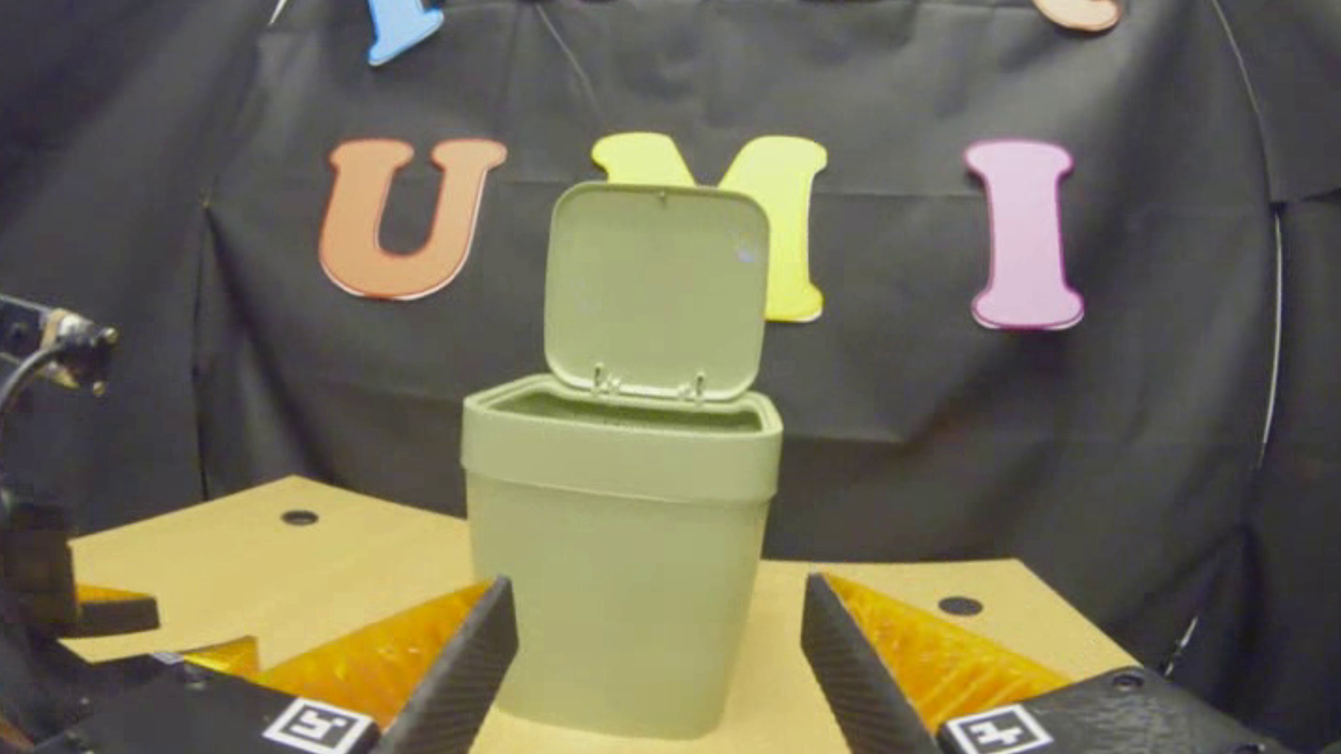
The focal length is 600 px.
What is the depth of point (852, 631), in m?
0.112
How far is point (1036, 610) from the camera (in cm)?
54.3
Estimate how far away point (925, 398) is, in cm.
76.0
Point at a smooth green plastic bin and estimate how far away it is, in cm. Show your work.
Location: (627, 441)
Endpoints: (461, 452), (778, 467)
Apparent size = sqrt((778 - 461)**2 + (467 - 452)**2) = 317 px
Physical size ~ 18.6 cm
Depth = focal length * physical size / apparent size = 600 * 18.6 / 317 = 35.2 cm
